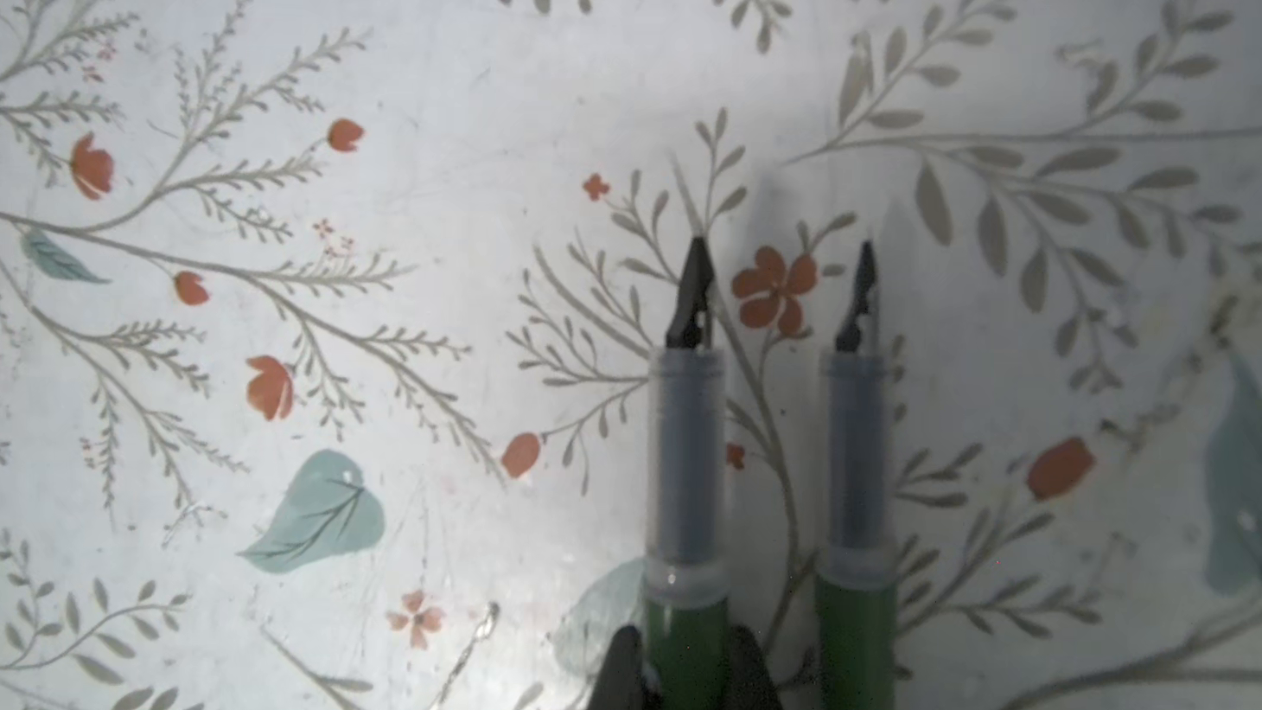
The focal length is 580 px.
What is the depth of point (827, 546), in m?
0.09
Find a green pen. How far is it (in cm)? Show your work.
Position in the image: (858, 542)
Endpoints: (819, 551), (895, 551)
Size in pixels = 895 − 819 = 76 px
Physical size ≈ 1.1 cm
Distance from the camera = focal length × physical size ÷ size in pixels = 580 × 1.1 ÷ 76 = 8.4 cm
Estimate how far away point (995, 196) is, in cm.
8.4
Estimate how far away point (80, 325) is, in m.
0.12
